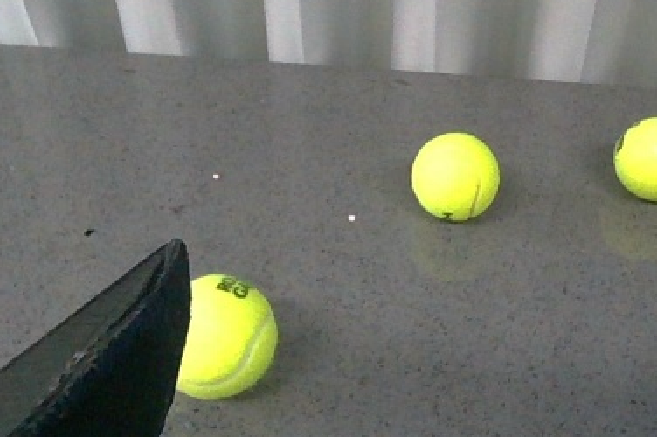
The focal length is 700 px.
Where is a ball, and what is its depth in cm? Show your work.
Pixel: (233, 327)
Opposite edges: (221, 398), (238, 280)
Size in the image = sqrt((238 - 221)^2 + (398 - 280)^2) = 119 px
Physical size: about 6.2 cm
Depth = focal length * physical size / size in the image = 700 * 6.2 / 119 = 36.5 cm
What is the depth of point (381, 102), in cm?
69.3
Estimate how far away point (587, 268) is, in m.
0.502
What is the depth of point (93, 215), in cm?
52.1
